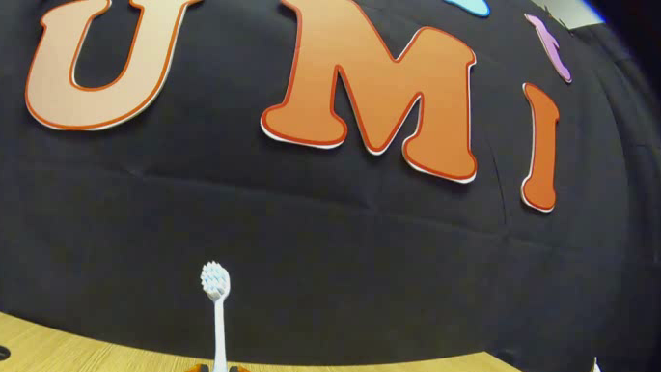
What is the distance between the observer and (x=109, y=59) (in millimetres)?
358

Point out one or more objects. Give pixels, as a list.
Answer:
- white toothbrush (217,322)

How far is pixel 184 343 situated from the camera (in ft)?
1.337

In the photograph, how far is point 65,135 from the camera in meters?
0.341

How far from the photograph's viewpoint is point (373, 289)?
0.499 m

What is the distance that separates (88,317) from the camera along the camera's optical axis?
1.153ft

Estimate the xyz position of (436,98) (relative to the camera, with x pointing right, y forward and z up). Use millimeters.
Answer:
(203, 520, 179)

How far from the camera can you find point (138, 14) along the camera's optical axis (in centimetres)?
37.0

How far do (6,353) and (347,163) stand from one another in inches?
25.76

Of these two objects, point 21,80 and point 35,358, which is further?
point 21,80

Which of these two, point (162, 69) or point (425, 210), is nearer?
point (162, 69)

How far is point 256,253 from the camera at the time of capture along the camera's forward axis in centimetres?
43.7

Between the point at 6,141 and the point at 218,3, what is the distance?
45.7cm

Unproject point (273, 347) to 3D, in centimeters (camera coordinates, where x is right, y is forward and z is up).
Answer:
(-7.9, 45.2, -30.8)

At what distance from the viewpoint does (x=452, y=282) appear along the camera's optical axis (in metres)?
0.555

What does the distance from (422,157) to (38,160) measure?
633 millimetres

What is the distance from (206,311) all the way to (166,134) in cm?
31.9
